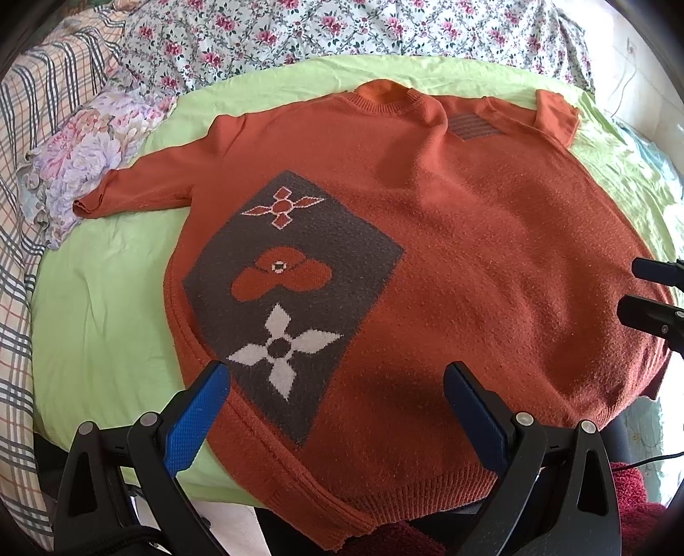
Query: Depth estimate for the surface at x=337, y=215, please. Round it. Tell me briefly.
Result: It's 0.21 m away.
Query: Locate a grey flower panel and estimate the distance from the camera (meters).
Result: x=290, y=291, 0.18 m
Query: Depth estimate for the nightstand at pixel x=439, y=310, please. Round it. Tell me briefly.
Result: I don't see the nightstand anywhere in the frame.
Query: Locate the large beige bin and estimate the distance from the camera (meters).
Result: I don't see any large beige bin in this image.
